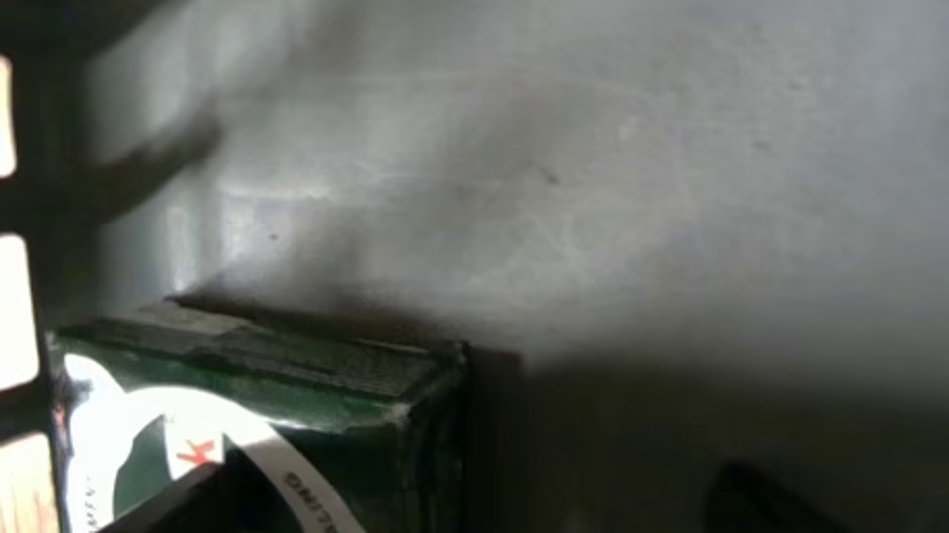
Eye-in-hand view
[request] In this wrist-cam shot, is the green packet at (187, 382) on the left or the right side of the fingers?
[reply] Left.
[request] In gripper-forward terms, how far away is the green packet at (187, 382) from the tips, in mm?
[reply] 8 millimetres.
